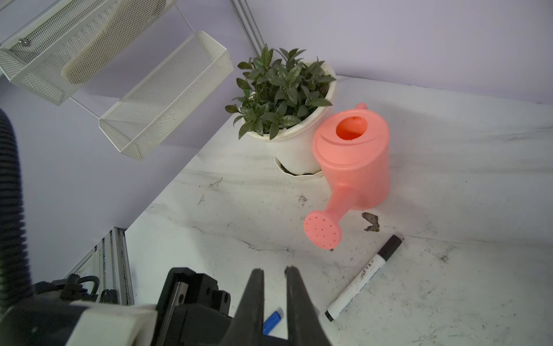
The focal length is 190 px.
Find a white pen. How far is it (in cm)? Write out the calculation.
Pixel: (390, 246)
Edge pixels: (327, 317), (398, 238)
Size in pixels = √((398 - 327)² + (317 - 238)²) = 106 px
Actual size ≈ 13.7 cm
Distance = focal length × actual size / size in pixels = 190 × 13.7 / 106 = 24.6 cm
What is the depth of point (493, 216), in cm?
24.0
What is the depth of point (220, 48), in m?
0.474
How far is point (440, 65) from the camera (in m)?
0.335
